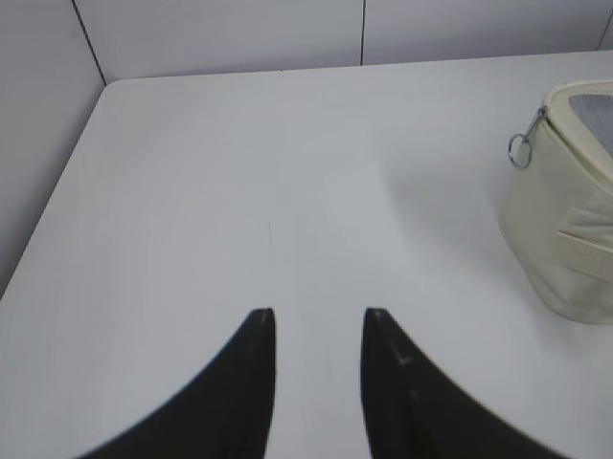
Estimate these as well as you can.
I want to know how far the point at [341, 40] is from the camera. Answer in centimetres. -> 70.2 centimetres.
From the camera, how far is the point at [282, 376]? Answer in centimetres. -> 36.8 centimetres.
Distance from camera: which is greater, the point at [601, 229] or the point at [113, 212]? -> The point at [113, 212].
